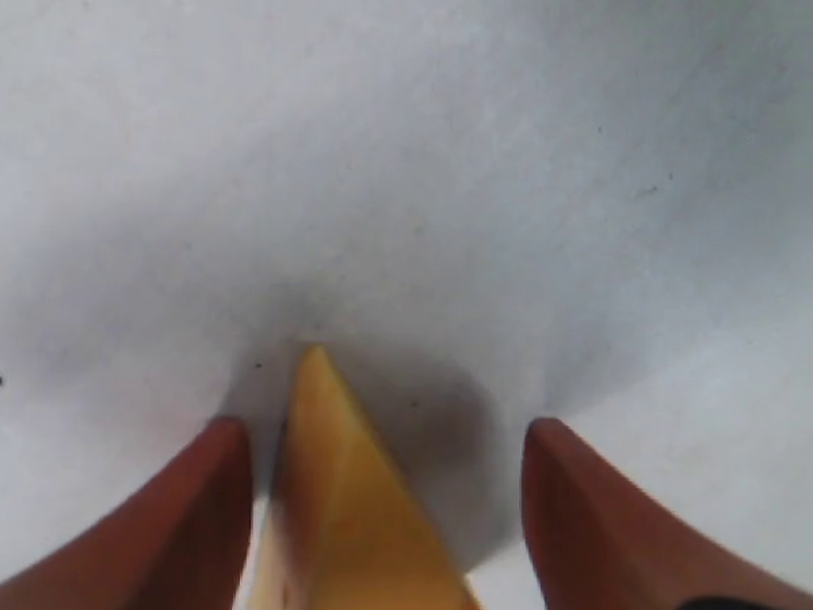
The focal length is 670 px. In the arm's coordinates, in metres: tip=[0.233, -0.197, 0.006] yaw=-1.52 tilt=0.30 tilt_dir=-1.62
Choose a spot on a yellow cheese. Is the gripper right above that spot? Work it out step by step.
Yellow cheese: at (357, 575)
Where the gripper would land: (386, 473)
Error right in the picture ~ -0.012 m
Error up in the picture ~ 0.003 m
Picture right, in the arm's axes = (cos(yaw), sin(yaw)) = (cos(-1.52), sin(-1.52)) = (0.051, -0.999)
Picture up, in the arm's axes = (-sin(yaw), cos(yaw)) = (0.999, 0.051)
Move = error right * picture right + error up * picture up = -0.012 * (0.051, -0.999) + 0.003 * (0.999, 0.051) = (0.002, 0.012) m
Goal = tip + move = (0.233, -0.197) + (0.002, 0.012) = (0.235, -0.185) m
Length of the move = sqrt(0.002**2 + 0.012**2) = 0.012 m
Lined up (within 0.02 m)? 0.012 < 0.02, so yes
